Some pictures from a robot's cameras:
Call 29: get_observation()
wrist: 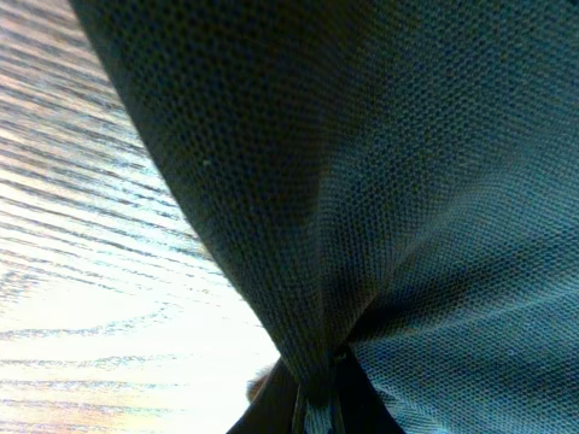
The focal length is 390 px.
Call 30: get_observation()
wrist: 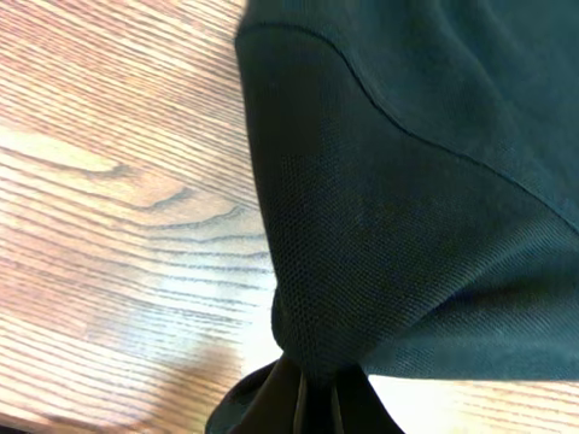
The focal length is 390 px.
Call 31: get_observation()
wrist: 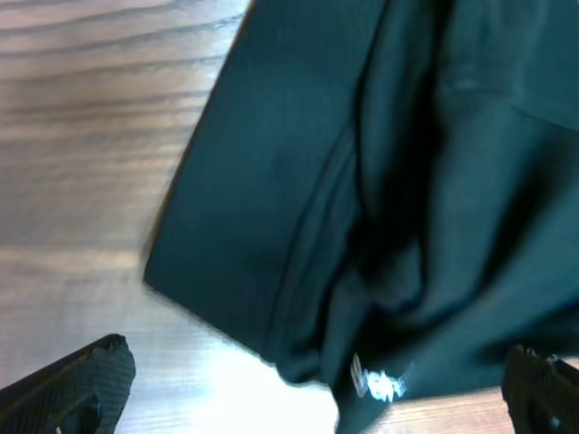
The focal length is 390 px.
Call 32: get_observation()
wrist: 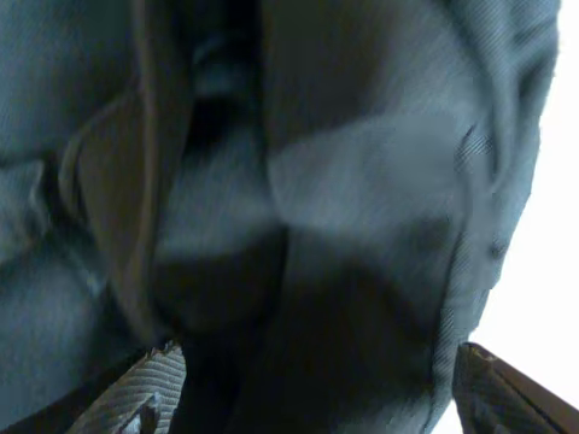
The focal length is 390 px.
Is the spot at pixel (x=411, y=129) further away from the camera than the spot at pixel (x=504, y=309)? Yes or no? no
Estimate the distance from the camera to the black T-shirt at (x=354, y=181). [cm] 10.6 centimetres
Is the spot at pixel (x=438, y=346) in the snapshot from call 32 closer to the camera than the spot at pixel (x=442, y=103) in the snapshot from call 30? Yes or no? yes
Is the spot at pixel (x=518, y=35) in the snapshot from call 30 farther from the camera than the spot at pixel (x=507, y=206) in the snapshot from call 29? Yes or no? yes
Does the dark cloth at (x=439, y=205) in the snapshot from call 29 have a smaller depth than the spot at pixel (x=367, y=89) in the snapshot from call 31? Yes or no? yes
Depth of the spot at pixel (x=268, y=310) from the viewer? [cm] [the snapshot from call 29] 7.2 centimetres
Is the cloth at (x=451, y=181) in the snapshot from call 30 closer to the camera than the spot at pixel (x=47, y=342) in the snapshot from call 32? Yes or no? no
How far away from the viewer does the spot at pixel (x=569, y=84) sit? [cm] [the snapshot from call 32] 15.6 centimetres
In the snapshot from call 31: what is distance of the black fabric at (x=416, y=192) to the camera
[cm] 14.7 centimetres
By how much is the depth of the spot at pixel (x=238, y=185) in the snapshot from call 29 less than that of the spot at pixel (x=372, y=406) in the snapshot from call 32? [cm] 5.7 centimetres
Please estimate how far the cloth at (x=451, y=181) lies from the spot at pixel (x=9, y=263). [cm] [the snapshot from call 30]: 26.7 centimetres
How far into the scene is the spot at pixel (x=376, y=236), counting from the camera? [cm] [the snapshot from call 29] 7.4 centimetres
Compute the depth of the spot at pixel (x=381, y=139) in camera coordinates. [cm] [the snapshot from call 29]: 6.5 centimetres
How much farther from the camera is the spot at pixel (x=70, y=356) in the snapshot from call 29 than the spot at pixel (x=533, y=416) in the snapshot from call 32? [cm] 4.3 centimetres
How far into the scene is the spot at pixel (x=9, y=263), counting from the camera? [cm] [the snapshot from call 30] 25.0 centimetres
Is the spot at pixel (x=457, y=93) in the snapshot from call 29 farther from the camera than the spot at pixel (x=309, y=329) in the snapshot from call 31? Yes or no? no
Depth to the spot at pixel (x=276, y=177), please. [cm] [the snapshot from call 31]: 16.6 centimetres
